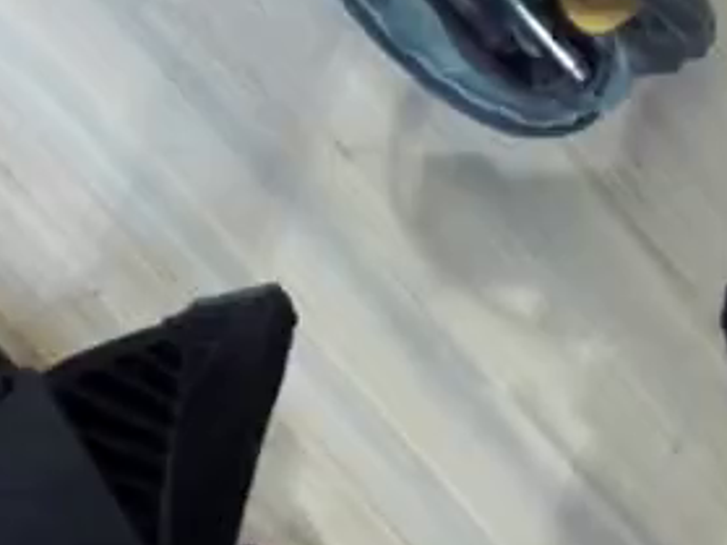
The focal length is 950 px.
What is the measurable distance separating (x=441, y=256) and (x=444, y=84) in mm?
124

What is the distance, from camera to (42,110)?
44.2cm

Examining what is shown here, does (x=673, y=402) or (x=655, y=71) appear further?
(x=673, y=402)

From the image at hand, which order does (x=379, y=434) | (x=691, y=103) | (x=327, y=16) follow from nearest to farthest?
(x=691, y=103), (x=327, y=16), (x=379, y=434)

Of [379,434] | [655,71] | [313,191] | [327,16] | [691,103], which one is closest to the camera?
[655,71]

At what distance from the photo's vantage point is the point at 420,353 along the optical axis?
1.441ft

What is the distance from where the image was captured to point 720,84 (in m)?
0.370

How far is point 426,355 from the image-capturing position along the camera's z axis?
1.441 ft

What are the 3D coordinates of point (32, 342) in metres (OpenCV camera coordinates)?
(-0.155, 0.033, 0.484)

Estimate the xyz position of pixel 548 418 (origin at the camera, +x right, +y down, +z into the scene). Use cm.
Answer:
(8.6, 6.8, 43.6)

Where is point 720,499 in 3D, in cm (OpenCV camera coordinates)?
(16.6, 10.6, 42.9)

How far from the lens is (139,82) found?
16.83 inches

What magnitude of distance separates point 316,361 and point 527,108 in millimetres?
178

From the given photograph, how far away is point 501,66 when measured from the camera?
1.158 feet

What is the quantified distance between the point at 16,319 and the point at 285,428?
13.7 centimetres

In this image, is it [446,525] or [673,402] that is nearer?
[673,402]

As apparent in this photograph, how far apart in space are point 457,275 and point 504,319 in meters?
0.029

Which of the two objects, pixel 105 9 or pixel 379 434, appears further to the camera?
pixel 379 434

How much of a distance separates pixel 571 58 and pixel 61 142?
0.761ft

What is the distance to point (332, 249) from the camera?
433 millimetres

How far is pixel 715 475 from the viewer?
42.6cm

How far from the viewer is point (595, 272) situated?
1.339 feet

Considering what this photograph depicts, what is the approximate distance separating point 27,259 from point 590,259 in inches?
10.21
